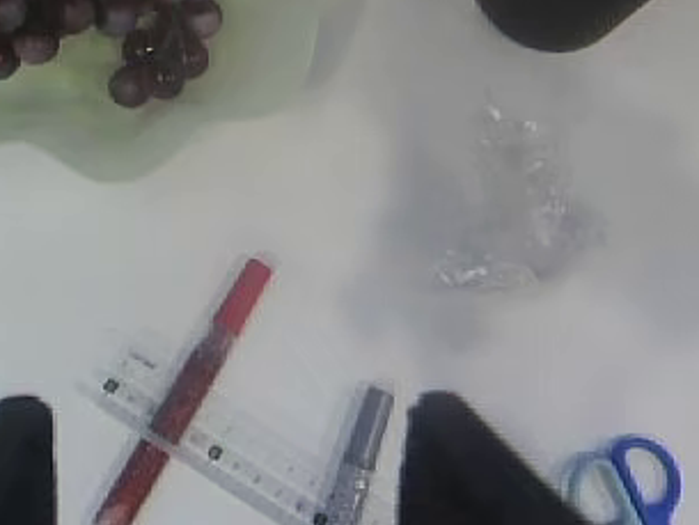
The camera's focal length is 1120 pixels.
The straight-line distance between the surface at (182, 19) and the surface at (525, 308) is 0.199 metres.
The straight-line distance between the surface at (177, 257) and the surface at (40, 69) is 0.101 metres.
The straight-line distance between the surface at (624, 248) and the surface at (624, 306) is 0.026 metres.
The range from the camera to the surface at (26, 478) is 0.100 metres.
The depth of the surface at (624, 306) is 0.530 metres.
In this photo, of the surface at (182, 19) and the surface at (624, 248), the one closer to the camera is the surface at (182, 19).
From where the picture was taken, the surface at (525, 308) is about 0.518 metres away.
